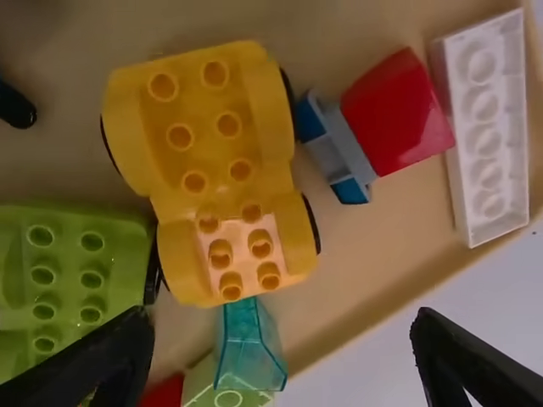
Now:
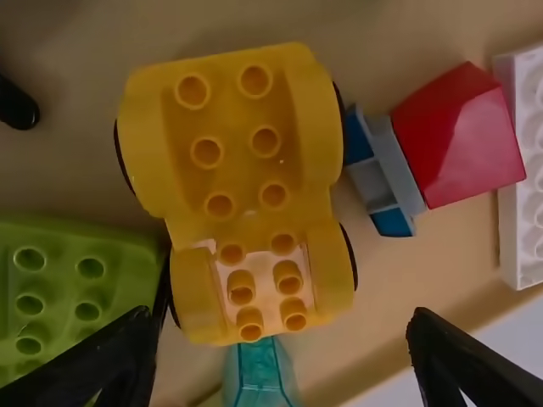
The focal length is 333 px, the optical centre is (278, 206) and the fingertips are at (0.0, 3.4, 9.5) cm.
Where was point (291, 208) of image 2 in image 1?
[256, 181]
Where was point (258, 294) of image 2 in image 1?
[235, 259]
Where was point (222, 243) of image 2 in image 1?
[200, 216]
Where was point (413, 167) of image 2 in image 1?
[361, 141]
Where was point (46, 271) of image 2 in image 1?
[54, 246]
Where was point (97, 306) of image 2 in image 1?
[100, 275]
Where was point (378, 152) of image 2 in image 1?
[329, 129]
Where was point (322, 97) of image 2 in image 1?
[272, 86]
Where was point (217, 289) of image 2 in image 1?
[199, 256]
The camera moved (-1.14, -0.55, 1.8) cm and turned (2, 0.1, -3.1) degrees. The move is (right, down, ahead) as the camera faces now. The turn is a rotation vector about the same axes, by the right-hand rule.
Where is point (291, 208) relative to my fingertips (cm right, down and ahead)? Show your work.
In image 1: (256, 181)
Lens distortion: small
Without the rotation = (256, 181) rotated by (-2, -0.1, 3.1) degrees = (257, 191)
Disparity in x = 257 - 291 = -34 px
Pixels from centre = 257 - 278 = -21 px
Depth = (focal length * move right - pixels from centre * move ahead) / disparity = (333 * (-1.14) - (-21) * 1.8) / (-34) = (-379.62 - (-37.8)) / (-34) = -341.82 / (-34) = 10.1 cm
Right of the camera = (x - centre x) * depth / focal length = (291 - 278) * 10.1 / 333 = 0.4 cm
Down from the camera = (y - centre y) * depth / focal length = (208 - 206) * 10.1 / 333 = 0.1 cm
From the fingertips = (right, down, depth) - fingertips = (0.4, 0.1, 10.1) - (0.0, 3.4, 9.5) = (0.4, -3.3, 0.6) cm
If I closed now, would that point be between the fingertips? no
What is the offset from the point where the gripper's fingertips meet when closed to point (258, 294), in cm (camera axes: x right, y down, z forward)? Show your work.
In image 1: (235, 259)
Lens distortion: small
Without the rotation = (235, 259) rotated by (-2, -0.1, 3.1) degrees = (231, 269)
Disparity in x = 231 - 258 = -27 px
Pixels from centre = 231 - 278 = -47 px
Depth = (focal length * move right - pixels from centre * move ahead) / disparity = (333 * (-1.14) - (-47) * 1.8) / (-27) = (-379.62 - (-84.6)) / (-27) = -295.02 / (-27) = 10.9 cm
Right of the camera = (x - centre x) * depth / focal length = (258 - 278) * 10.9 / 333 = -0.7 cm
Down from the camera = (y - centre y) * depth / focal length = (294 - 206) * 10.9 / 333 = 2.9 cm
From the fingertips = (right, down, depth) - fingertips = (-0.7, 2.9, 10.9) - (0.0, 3.4, 9.5) = (-0.7, -0.5, 1.4) cm
If I closed now, would that point be between the fingertips? no
